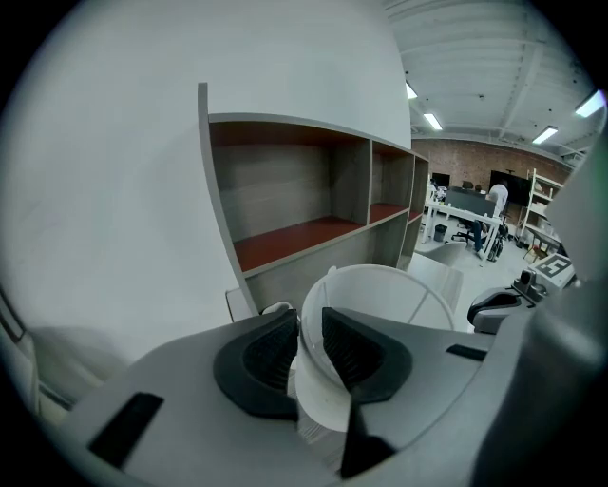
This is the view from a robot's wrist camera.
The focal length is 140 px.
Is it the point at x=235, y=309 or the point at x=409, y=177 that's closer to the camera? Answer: the point at x=235, y=309
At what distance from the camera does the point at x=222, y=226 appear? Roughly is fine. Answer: approx. 17 cm
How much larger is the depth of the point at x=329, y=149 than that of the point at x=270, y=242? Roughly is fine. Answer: approx. 7 cm
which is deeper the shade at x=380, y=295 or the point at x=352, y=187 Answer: the point at x=352, y=187
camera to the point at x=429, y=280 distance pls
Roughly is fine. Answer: approx. 60 cm
